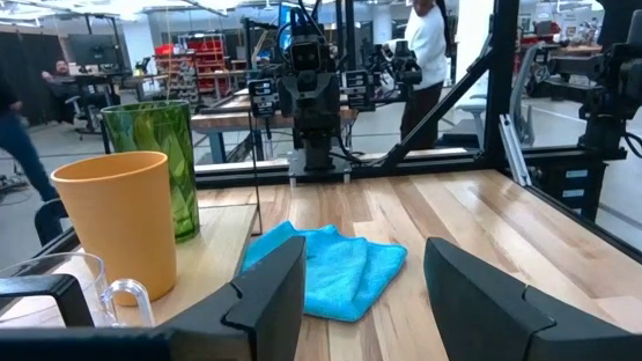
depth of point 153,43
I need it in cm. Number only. 485.3
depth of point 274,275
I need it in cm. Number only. 7.8
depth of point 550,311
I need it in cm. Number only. 6.3
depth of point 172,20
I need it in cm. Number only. 476.7
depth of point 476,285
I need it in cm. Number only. 7.5
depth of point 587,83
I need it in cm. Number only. 77.6
